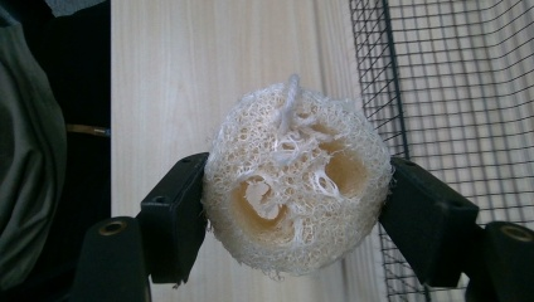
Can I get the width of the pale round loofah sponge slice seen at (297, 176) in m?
0.049 m
